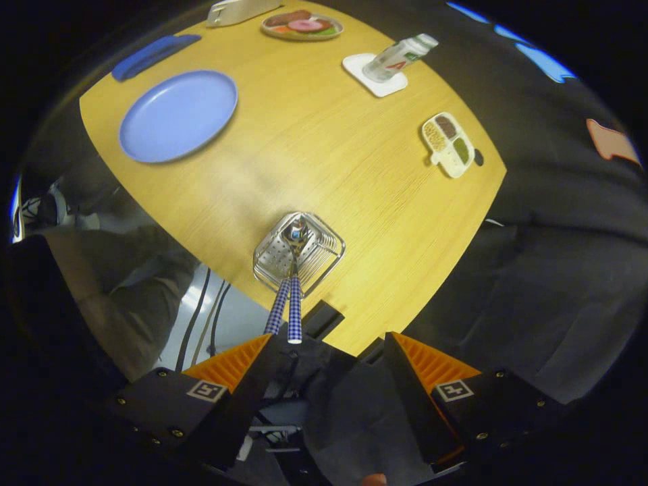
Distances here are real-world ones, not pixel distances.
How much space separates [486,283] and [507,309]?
0.384 feet

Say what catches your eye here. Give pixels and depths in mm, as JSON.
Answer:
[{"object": "pale grey floor", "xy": [235, 321], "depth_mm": 1040}, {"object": "wooden table", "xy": [317, 142], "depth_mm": 316}]

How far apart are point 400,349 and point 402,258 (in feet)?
0.981

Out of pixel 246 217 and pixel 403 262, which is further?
pixel 403 262

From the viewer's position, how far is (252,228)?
315 millimetres

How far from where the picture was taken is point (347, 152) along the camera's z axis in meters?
0.332

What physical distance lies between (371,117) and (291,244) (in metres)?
0.292

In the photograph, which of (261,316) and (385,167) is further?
(261,316)

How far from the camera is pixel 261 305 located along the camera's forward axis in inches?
13.34

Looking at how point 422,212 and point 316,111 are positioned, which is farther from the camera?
point 422,212

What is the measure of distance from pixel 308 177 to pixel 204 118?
8.23 inches

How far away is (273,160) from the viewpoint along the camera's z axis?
305mm

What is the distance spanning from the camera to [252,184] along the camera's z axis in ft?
0.995

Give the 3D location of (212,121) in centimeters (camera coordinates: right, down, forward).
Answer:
(-17.3, -21.4, 25.8)

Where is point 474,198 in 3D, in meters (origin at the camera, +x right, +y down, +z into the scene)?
(0.355, -0.128, 0.430)

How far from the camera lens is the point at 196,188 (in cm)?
28.2

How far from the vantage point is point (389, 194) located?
0.364 m

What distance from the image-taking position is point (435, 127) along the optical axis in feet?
1.179
